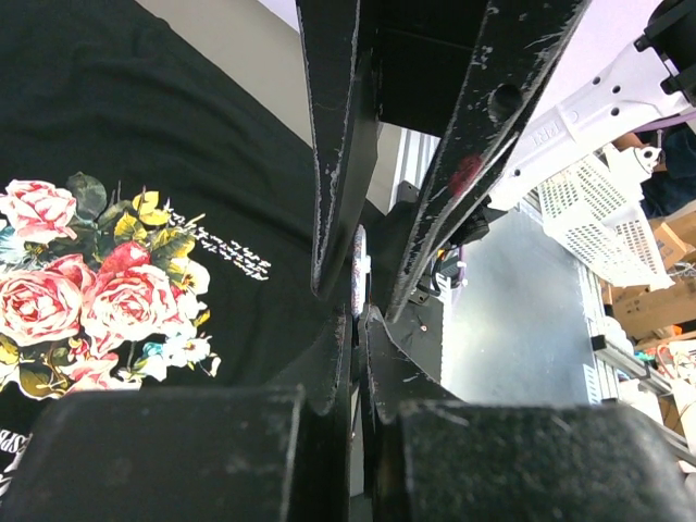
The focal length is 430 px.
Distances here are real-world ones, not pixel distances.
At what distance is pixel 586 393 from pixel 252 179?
0.657 meters

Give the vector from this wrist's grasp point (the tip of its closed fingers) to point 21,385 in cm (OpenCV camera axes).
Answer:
(-22.8, 6.5, 13.7)

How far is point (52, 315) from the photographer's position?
1.026 feet

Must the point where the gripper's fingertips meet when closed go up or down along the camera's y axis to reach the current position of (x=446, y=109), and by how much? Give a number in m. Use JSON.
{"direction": "up", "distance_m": 0.074}

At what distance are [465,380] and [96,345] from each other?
428 mm

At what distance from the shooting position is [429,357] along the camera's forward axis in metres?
0.535

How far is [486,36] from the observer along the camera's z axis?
9.9cm

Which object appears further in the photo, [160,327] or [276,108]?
[276,108]

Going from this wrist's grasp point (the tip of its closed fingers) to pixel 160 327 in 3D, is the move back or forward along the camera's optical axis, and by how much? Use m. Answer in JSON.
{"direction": "forward", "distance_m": 0.208}

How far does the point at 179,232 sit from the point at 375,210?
0.895 ft

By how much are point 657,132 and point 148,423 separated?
5.216ft

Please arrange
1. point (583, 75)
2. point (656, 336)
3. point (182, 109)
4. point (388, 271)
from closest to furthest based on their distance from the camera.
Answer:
point (182, 109)
point (388, 271)
point (583, 75)
point (656, 336)

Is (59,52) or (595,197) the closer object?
(59,52)

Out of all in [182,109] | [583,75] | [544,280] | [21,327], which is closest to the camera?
[21,327]

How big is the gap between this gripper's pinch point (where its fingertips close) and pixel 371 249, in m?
0.380

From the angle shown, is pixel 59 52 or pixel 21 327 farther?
pixel 59 52

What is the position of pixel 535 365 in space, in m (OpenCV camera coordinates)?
(0.288, 0.165, 0.668)

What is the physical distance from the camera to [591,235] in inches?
33.80

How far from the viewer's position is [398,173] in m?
0.664

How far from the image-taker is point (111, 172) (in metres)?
0.382

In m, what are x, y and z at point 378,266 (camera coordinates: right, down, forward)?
(0.031, 0.007, 0.522)

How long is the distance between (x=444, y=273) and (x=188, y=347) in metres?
0.386

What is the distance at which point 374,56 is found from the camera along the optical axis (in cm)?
12.9

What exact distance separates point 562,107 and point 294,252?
0.316m

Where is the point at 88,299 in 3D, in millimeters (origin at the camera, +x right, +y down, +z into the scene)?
(-210, 30, 333)

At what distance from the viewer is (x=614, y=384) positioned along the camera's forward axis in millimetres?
806

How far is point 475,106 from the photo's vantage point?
0.110 metres
